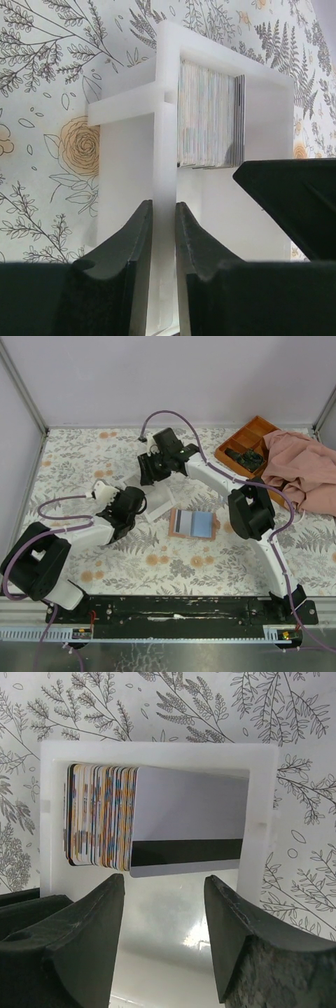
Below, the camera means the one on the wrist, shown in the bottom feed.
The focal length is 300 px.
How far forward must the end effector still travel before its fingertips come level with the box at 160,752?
Approximately 0.038 meters
